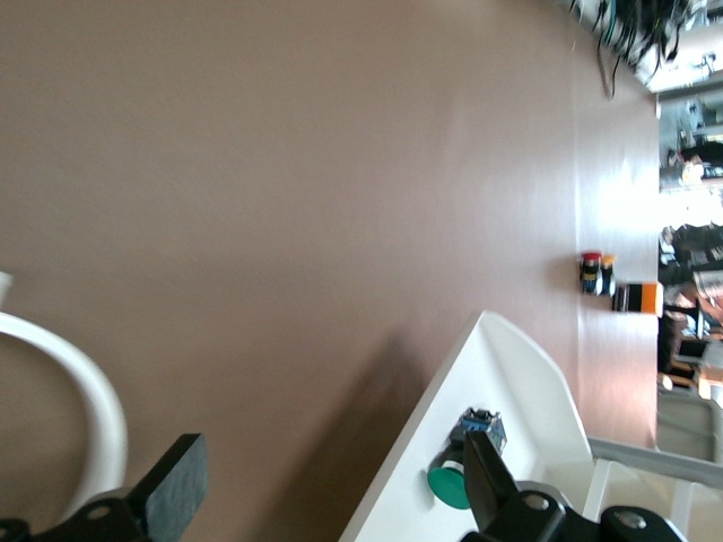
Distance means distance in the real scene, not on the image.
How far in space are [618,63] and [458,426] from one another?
1.039 meters

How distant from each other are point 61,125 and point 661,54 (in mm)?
1369

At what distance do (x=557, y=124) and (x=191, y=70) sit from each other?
2.138 ft

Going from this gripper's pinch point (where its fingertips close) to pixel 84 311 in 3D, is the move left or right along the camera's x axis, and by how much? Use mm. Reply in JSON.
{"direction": "left", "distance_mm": 144}

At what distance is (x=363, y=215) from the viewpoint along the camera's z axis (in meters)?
0.397

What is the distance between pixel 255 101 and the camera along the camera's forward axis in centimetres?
31.5

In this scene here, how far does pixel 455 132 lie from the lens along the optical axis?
51.0 cm

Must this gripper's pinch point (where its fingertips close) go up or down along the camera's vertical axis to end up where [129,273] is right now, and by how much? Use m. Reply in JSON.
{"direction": "up", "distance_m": 0.063}

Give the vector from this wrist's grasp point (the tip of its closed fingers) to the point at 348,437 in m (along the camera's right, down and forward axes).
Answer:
(-0.004, 0.081, 0.224)

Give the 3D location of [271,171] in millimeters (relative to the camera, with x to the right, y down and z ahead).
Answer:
(-69, -78, 325)

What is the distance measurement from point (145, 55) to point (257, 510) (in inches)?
12.39

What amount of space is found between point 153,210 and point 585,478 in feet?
1.554

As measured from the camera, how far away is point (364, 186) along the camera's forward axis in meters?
0.398

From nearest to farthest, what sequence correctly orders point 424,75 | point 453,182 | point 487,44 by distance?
point 424,75
point 453,182
point 487,44

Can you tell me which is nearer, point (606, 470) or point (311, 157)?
point (311, 157)

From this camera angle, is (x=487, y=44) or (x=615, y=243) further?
(x=615, y=243)

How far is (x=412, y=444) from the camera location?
1.048ft

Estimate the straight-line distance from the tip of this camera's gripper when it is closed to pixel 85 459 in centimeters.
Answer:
16.7

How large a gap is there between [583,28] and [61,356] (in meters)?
0.986

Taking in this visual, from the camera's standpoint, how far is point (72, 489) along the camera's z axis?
23.5 centimetres

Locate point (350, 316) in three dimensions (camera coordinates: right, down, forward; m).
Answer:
(-0.013, 0.036, 0.388)

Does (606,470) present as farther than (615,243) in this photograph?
No

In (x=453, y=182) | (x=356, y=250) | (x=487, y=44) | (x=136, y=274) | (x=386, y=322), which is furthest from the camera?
(x=487, y=44)

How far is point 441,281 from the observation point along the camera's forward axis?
0.490 meters

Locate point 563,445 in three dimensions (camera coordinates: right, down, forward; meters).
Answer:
(0.209, 0.179, 0.459)

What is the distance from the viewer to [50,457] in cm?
22.8

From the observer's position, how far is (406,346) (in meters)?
0.446
